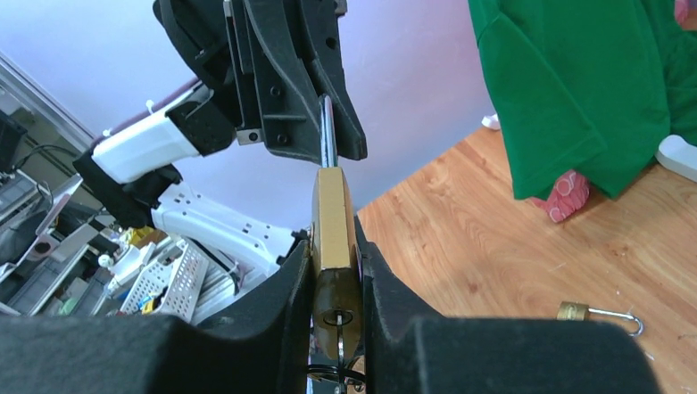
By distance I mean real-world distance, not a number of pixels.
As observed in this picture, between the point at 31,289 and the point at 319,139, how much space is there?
463.4cm

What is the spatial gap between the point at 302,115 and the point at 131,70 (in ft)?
2.02

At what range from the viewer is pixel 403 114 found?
2.605 feet

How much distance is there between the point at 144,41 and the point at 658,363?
82.5 cm

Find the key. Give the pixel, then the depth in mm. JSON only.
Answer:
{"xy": [338, 321], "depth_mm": 109}

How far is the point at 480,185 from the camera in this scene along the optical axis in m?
0.64

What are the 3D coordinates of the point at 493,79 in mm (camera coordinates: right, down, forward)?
(139, -113, 366)

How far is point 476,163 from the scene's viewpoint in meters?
0.70

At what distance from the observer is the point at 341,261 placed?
0.359 ft

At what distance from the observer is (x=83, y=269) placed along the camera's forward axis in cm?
399.5

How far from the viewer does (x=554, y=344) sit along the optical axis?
32 mm

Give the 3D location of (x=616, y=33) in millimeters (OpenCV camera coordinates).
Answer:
(289, -177, 406)

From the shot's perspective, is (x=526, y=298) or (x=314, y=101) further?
(x=526, y=298)

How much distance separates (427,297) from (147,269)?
893mm

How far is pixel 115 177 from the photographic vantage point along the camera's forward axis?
1.601 feet

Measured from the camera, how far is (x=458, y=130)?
0.82 m

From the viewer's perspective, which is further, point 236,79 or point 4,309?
point 4,309

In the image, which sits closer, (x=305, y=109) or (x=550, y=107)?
(x=305, y=109)
